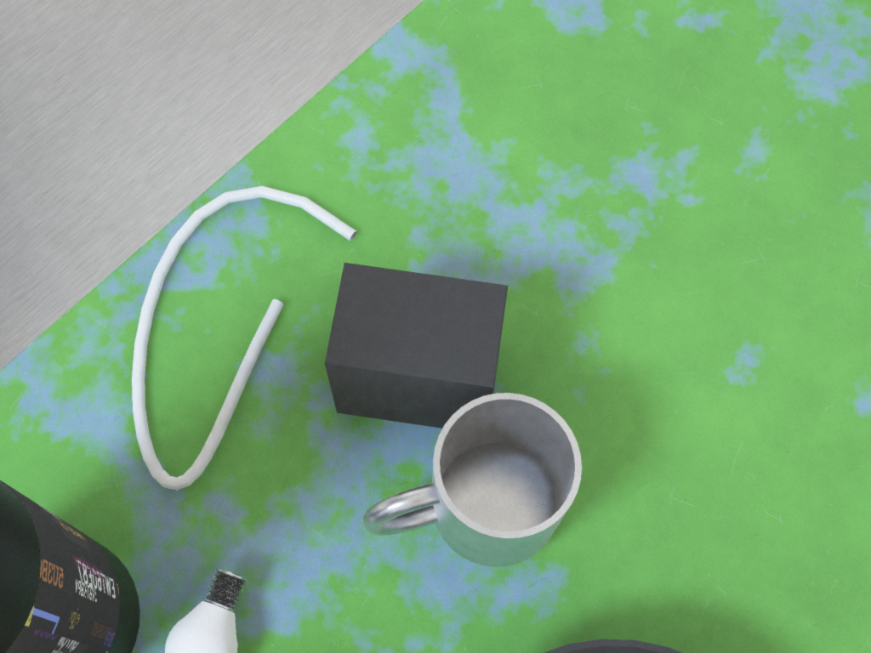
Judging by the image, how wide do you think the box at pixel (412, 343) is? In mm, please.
80 millimeters
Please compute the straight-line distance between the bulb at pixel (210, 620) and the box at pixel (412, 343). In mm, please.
164 millimeters
